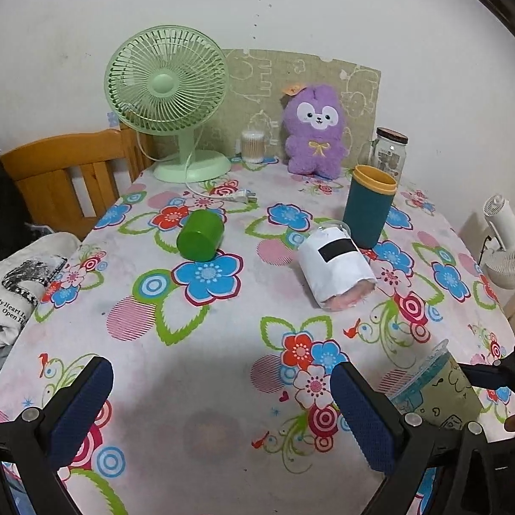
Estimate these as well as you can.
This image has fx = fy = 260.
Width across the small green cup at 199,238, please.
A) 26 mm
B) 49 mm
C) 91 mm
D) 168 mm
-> B
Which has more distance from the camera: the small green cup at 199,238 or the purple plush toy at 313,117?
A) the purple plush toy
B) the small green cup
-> A
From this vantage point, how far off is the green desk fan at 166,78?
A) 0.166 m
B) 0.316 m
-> B
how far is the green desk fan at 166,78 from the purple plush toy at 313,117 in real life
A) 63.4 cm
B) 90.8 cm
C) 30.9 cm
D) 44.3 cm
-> C
